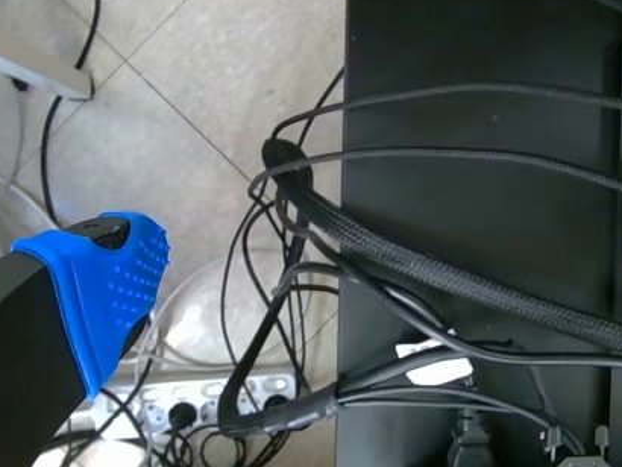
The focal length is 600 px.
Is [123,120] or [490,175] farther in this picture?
[123,120]

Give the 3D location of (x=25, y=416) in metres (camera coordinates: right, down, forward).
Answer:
(-0.038, 0.025, 0.084)

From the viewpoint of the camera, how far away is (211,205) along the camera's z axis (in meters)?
0.875

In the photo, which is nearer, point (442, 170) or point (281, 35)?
point (442, 170)

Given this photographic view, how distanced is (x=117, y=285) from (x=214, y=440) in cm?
83.8

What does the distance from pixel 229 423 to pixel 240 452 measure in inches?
19.16

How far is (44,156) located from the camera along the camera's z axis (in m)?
0.879

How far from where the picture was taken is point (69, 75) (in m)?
0.800

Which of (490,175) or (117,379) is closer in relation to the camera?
(490,175)

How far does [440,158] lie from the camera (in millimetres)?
348

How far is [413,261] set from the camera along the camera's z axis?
12.77 inches

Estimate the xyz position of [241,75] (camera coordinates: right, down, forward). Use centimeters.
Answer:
(-9.9, -22.9, 86.4)

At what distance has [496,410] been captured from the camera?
0.341m

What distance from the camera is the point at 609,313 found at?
35.0 centimetres

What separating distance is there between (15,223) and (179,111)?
287 mm

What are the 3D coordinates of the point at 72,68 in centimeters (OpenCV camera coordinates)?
(-31.9, -22.1, 81.4)

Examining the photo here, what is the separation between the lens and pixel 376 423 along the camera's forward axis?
1.185ft

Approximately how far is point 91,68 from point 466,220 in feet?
2.290

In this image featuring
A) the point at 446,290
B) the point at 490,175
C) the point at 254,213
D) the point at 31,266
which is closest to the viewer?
the point at 31,266

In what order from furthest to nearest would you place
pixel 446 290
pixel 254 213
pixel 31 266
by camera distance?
pixel 254 213, pixel 446 290, pixel 31 266

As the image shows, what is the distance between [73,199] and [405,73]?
0.669 m

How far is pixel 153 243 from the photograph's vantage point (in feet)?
0.365

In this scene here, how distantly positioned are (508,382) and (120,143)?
69.3cm
